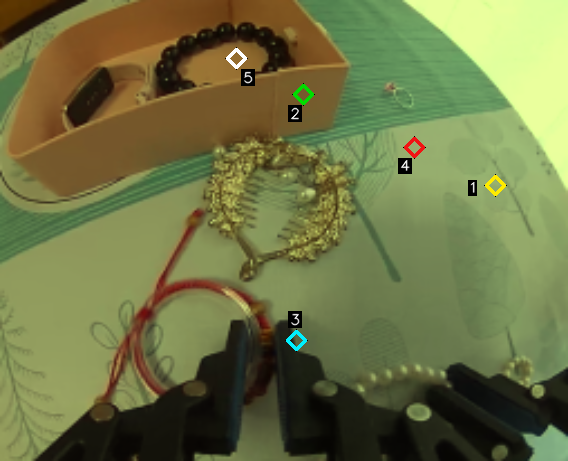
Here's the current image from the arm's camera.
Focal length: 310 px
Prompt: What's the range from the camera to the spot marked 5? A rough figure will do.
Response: About 7 inches

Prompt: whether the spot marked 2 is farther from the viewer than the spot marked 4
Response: No

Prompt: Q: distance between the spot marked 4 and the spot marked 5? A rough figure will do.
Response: About 5 inches

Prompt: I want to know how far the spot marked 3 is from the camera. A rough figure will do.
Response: About 5 inches

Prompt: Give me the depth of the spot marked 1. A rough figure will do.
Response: About 7 inches

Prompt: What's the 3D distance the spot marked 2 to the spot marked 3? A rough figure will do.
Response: About 4 inches

